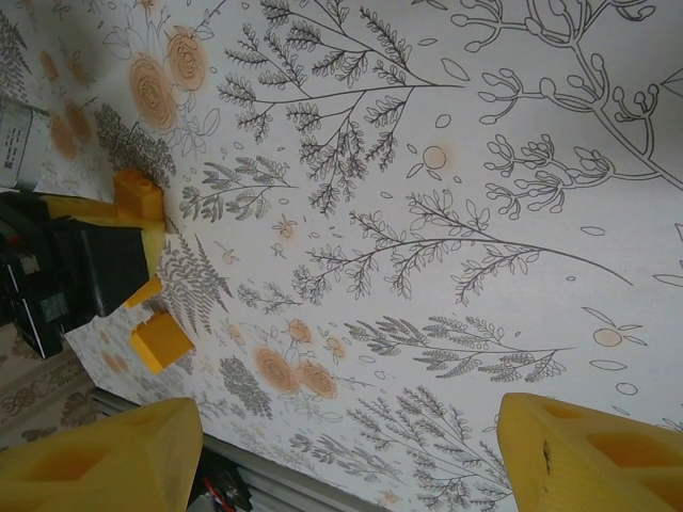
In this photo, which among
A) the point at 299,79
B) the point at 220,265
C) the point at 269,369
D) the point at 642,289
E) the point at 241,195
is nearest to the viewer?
the point at 642,289

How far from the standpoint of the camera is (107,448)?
0.227 ft

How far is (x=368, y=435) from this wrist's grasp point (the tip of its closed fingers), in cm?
19.2

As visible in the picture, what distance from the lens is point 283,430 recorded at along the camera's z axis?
1.101 feet

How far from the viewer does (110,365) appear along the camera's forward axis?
54.9 cm

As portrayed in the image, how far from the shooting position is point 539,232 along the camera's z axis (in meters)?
0.14

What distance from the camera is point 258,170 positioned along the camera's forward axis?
0.699 ft

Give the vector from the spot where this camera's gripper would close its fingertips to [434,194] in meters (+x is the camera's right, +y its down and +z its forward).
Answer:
(0.034, -0.059, 0.069)

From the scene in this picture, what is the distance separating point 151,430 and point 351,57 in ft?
0.46

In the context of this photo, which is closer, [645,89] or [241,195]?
[645,89]

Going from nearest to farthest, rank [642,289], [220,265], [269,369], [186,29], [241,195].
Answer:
[642,289] < [186,29] < [241,195] < [220,265] < [269,369]

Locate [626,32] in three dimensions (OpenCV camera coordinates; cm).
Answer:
(7.4, -5.9, 10.8)

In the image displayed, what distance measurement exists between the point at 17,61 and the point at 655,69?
399 millimetres

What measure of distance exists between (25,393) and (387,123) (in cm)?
75.2

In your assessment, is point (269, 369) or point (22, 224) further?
point (269, 369)

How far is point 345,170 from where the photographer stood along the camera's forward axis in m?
0.18

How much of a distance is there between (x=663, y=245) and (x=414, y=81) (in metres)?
0.10

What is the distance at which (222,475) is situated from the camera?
1.473 ft

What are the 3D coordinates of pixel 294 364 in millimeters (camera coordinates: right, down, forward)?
(-34, 73, 280)

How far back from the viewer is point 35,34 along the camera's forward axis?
0.914 feet

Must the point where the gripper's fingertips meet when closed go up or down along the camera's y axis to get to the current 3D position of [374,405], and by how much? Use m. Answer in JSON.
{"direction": "down", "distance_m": 0.054}

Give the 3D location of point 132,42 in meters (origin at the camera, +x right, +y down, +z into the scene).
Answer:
(-0.116, -0.116, 0.225)

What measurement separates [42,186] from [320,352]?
13.27 inches

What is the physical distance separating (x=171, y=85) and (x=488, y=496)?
0.28m

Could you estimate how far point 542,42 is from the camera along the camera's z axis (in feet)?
0.39

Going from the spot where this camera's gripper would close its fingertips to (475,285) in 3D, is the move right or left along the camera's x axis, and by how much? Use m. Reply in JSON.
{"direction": "right", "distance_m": 0.052}

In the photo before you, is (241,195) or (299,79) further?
(241,195)
